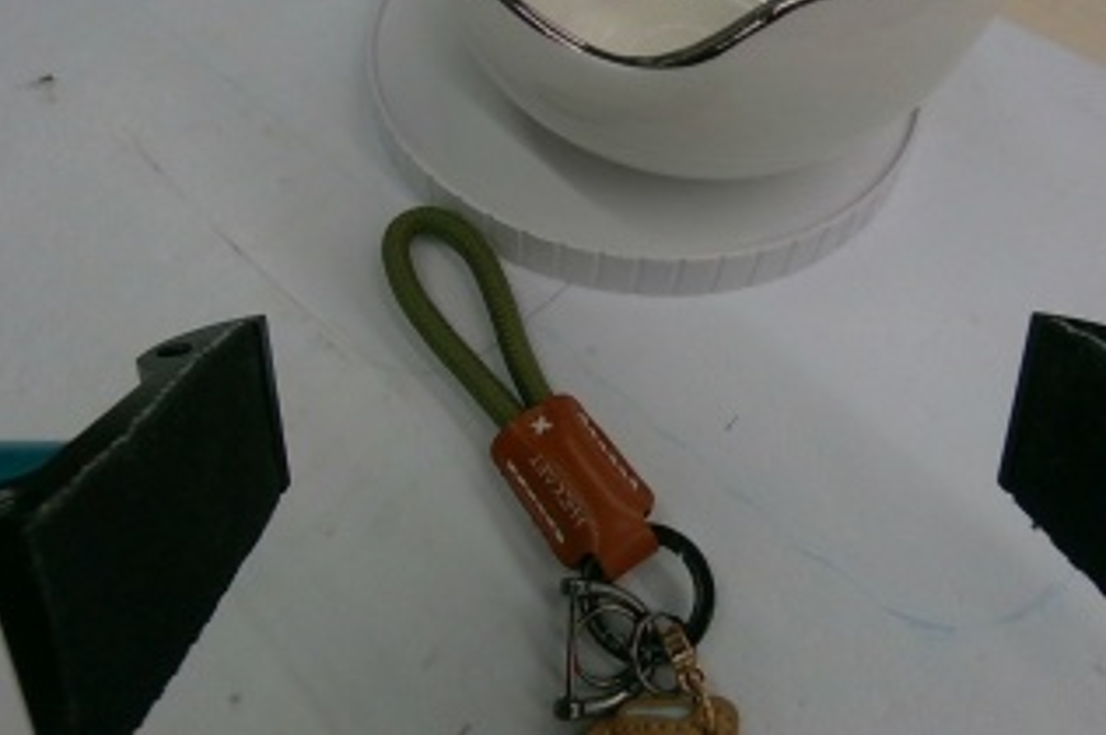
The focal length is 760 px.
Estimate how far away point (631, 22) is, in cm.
23.1
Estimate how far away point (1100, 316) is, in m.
0.20
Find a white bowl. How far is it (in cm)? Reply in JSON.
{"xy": [722, 33], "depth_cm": 13.6}
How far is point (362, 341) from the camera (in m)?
0.19
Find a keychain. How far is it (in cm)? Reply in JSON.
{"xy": [635, 677], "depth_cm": 14.7}
